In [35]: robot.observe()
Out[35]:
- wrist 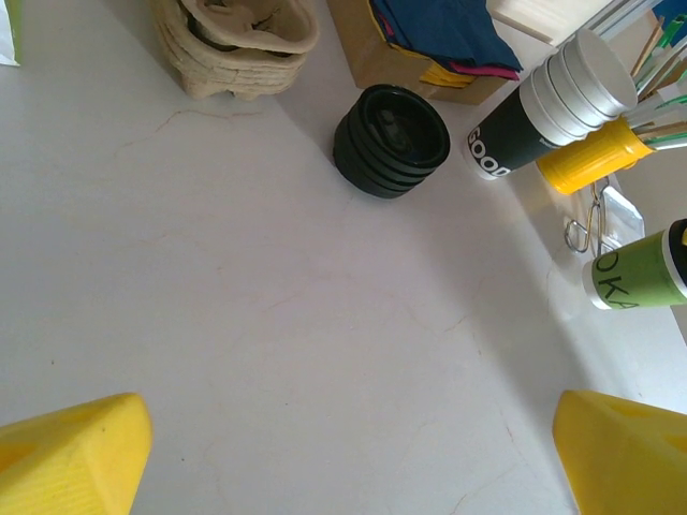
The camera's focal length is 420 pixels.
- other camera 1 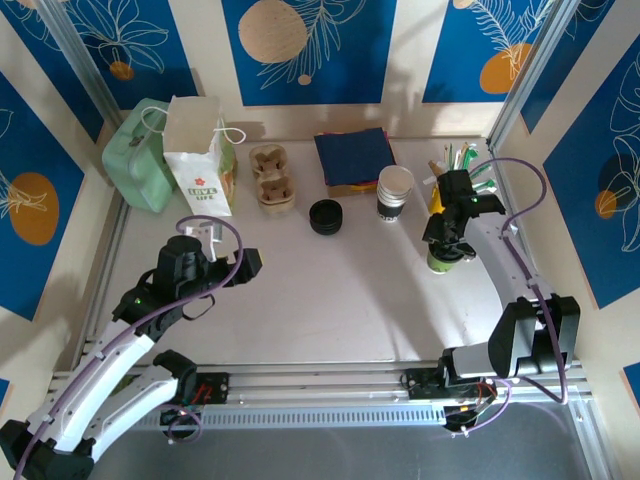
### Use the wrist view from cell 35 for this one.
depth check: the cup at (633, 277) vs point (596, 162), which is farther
point (596, 162)

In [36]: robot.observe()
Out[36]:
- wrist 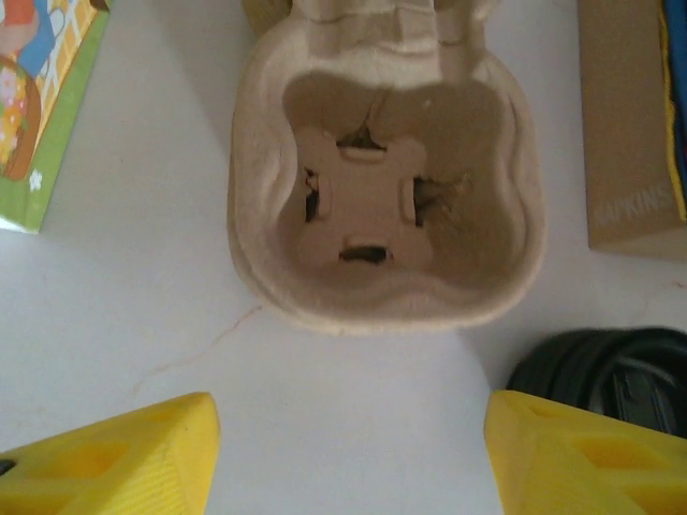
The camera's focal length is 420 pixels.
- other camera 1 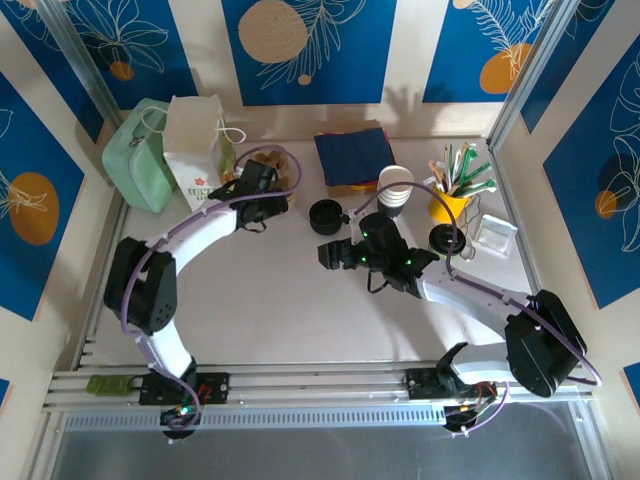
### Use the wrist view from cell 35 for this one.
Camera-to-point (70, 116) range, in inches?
11.0

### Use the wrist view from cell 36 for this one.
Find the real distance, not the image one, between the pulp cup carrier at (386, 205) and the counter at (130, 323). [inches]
4.8

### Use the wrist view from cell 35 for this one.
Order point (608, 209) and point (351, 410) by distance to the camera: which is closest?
point (351, 410)

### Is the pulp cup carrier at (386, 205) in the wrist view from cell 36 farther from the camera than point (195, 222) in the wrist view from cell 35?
no

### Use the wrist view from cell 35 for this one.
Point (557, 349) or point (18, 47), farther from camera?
point (557, 349)

